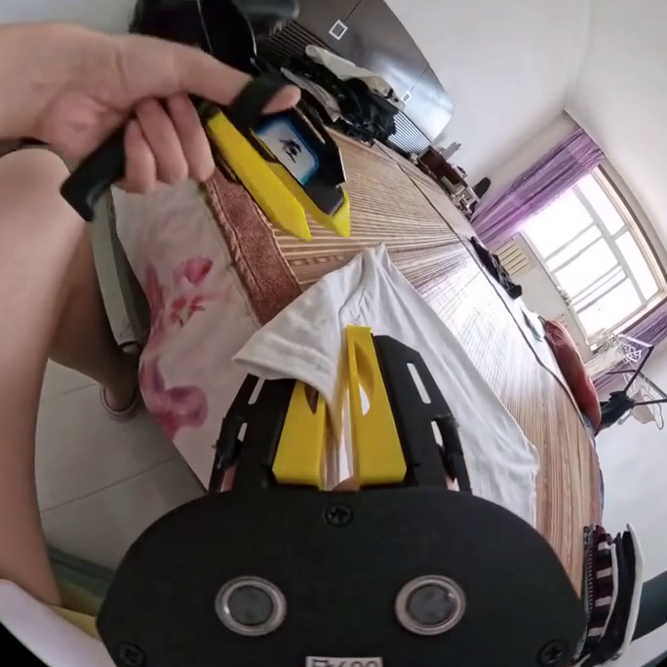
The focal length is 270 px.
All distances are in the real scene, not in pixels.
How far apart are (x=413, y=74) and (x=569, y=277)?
394.8 centimetres

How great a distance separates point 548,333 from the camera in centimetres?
153.9

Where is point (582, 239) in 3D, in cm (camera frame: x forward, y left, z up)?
(302.2, -387.5, 131.9)

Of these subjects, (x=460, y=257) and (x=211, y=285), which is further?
(x=460, y=257)

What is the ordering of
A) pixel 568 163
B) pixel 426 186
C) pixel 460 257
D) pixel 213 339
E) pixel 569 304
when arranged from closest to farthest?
1. pixel 213 339
2. pixel 460 257
3. pixel 426 186
4. pixel 568 163
5. pixel 569 304

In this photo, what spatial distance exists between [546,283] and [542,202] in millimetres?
1260

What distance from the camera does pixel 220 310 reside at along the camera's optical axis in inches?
9.99

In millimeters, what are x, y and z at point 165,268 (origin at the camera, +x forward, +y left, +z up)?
(270, 189, 67)

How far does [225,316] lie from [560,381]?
1538mm

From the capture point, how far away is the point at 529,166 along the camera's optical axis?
299.4cm

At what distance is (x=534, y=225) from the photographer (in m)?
3.412

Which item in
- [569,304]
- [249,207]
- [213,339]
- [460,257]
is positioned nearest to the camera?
[213,339]

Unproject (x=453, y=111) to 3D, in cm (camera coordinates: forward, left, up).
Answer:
(179.9, -107.9, 194.8)

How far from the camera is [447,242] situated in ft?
3.206

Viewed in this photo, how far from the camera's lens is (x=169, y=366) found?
248 millimetres

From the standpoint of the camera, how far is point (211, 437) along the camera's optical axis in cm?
24.5

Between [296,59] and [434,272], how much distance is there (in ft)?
3.317

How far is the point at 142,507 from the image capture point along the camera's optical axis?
0.494 meters

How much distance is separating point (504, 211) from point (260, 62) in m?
4.038

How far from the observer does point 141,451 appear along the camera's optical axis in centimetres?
56.6

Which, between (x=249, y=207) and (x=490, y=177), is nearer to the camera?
(x=249, y=207)

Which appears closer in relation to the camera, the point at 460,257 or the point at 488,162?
the point at 460,257

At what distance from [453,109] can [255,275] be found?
2.672 m
